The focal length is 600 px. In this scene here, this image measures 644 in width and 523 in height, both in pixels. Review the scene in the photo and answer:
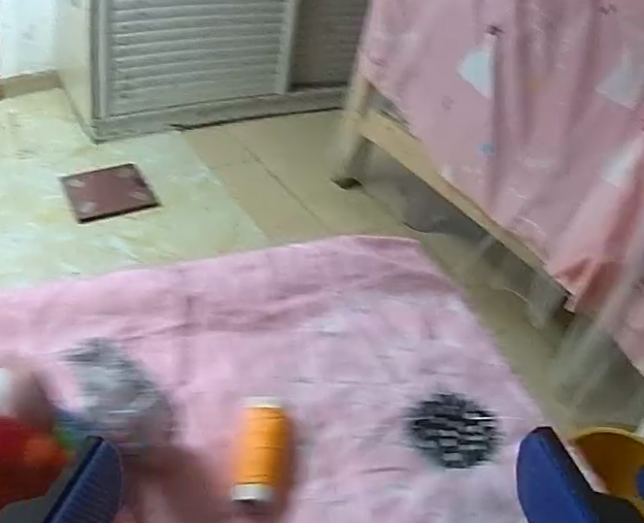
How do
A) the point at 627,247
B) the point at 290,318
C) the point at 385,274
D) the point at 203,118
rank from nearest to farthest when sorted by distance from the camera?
the point at 290,318 → the point at 385,274 → the point at 627,247 → the point at 203,118

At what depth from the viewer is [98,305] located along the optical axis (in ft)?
1.06

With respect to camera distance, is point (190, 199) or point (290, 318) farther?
point (190, 199)

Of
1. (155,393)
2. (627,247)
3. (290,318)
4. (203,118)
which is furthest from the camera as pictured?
(203,118)

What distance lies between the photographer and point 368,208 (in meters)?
1.91

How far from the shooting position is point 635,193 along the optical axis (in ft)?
3.72

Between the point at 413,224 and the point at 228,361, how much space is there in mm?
1578

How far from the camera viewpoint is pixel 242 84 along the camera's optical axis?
2.21 m

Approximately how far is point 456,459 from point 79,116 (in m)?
2.17

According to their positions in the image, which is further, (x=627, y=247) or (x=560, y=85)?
(x=560, y=85)

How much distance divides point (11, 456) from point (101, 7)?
6.147 feet

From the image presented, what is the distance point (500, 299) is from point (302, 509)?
1.44 metres

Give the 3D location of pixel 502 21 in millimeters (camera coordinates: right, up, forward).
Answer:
(442, 591, 1336)

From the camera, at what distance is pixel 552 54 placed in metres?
1.30

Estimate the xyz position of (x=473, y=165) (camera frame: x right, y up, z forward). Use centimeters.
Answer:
(38.9, 24.9, 149.0)

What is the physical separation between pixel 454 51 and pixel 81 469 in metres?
1.54

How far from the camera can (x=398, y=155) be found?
1730 millimetres

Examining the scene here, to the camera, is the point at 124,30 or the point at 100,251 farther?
the point at 124,30

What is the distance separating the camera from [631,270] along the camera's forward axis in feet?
3.75

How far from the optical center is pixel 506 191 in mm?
1437

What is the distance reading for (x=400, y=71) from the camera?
165.0cm

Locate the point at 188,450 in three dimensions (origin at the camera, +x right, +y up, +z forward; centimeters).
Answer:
(-6.3, -9.0, 27.0)

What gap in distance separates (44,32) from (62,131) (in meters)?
0.55
